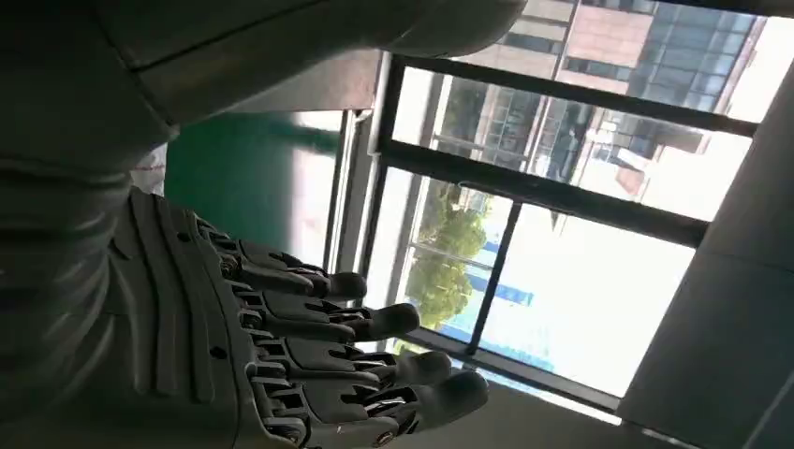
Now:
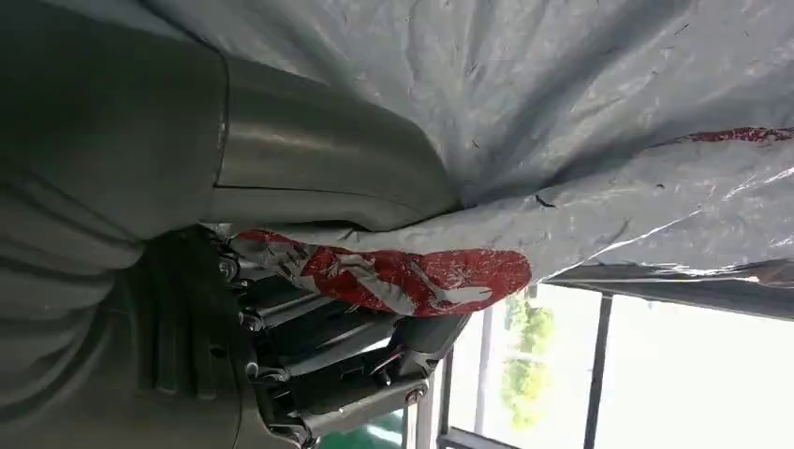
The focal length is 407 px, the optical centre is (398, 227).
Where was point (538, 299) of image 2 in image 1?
[460, 204]
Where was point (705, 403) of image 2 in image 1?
[577, 301]
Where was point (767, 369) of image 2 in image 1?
[628, 277]
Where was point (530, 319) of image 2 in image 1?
[449, 221]
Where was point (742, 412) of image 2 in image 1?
[602, 309]
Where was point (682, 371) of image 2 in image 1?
[565, 275]
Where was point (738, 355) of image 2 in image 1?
[610, 265]
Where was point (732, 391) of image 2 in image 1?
[599, 293]
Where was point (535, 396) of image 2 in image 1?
[443, 288]
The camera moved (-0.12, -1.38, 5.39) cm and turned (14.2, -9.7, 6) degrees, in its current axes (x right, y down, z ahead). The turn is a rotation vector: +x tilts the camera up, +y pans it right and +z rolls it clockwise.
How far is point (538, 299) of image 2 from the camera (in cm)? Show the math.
In image 1: (460, 204)
Lens distortion: small
Corrected for the turn = (460, 204) rotated by (-14.2, 9.7, -6) degrees = (537, 296)
Shift in y = 296 − 299 = -3 px, too small to triangulate
Depth ≈ 286.2 cm
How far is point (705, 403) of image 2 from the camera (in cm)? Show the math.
In image 1: (577, 301)
Lens distortion: small
Corrected for the turn = (577, 301) rotated by (-14.2, 9.7, -6) degrees = (700, 399)
Shift in x = 700 − 705 = -5 px, too small to triangulate
Depth ≈ 244.6 cm
